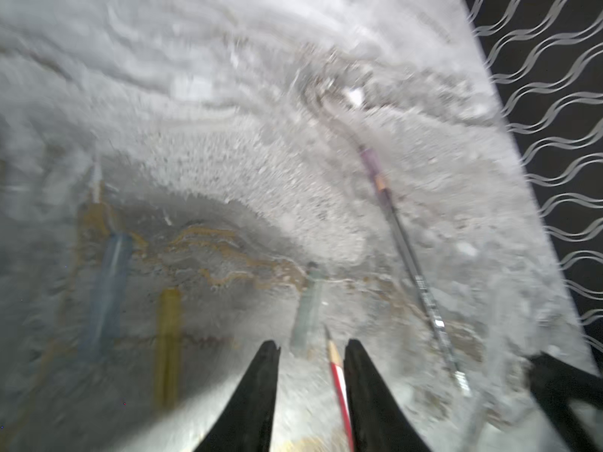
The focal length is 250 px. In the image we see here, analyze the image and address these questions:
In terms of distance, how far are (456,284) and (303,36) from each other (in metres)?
0.232

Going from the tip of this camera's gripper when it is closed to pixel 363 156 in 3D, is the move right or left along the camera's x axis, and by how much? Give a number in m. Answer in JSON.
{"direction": "right", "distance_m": 0.045}

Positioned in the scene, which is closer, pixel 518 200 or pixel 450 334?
pixel 450 334

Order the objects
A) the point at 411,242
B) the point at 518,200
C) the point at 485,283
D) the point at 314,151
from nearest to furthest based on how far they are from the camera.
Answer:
the point at 314,151 → the point at 411,242 → the point at 485,283 → the point at 518,200

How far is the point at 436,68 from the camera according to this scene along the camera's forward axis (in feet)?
0.903

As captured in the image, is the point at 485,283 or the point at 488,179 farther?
the point at 488,179

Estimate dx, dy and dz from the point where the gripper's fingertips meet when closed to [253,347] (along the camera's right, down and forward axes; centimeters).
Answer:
(-2.9, 1.2, 3.7)

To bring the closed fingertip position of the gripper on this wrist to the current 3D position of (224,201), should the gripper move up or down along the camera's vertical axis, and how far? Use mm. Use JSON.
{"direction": "up", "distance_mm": 59}

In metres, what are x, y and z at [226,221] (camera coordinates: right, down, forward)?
(-0.040, -0.003, 0.140)

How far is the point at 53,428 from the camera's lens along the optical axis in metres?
0.099

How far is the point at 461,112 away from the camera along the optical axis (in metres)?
0.283

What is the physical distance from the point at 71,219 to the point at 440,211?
25.5 cm

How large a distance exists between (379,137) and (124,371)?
212mm

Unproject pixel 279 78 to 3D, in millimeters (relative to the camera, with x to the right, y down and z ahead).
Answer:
(-15, -97, 173)

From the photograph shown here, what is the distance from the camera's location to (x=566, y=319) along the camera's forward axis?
307 millimetres

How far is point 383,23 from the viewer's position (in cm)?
24.4

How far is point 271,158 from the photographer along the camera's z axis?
6.26 inches

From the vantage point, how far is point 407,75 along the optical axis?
24.6cm

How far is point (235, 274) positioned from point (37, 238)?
0.258 feet

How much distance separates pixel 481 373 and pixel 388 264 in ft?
0.422

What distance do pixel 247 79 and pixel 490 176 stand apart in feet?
0.951

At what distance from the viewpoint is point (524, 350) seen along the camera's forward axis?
25.0 cm

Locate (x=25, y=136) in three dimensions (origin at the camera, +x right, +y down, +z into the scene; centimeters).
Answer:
(-11.4, -3.5, 10.9)

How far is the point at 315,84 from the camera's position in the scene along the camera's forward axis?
187mm

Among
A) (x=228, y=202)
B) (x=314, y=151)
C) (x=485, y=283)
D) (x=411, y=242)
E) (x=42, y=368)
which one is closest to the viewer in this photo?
(x=42, y=368)

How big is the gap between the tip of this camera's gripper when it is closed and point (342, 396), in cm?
7.6
